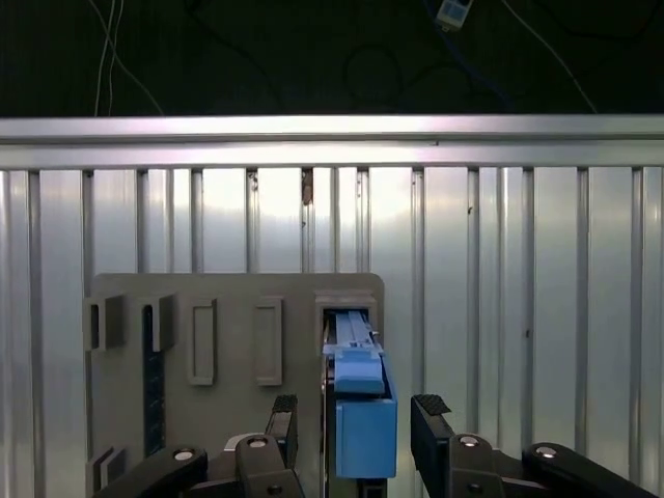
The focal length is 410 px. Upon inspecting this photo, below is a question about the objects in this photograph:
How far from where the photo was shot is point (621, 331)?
29.7cm

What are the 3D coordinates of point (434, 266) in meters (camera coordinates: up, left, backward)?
(-0.009, -0.076, -0.298)

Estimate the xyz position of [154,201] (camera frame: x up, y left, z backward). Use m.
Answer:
(0.038, 0.127, -0.298)

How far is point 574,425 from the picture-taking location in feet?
0.979

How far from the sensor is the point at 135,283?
11.42 inches

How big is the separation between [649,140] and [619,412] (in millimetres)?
199

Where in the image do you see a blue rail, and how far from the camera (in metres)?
(363, 425), 0.138 metres

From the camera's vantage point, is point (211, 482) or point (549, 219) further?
point (549, 219)

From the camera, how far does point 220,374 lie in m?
0.289

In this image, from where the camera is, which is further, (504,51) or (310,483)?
(504,51)

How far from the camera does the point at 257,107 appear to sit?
113.9cm

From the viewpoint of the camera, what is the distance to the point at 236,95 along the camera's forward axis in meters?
1.139

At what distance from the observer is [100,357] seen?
29.2cm

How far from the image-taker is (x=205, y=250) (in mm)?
298

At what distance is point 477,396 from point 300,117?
240mm

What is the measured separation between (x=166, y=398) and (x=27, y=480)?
125 millimetres

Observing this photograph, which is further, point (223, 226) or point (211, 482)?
point (223, 226)

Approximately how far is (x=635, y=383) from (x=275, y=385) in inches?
10.35
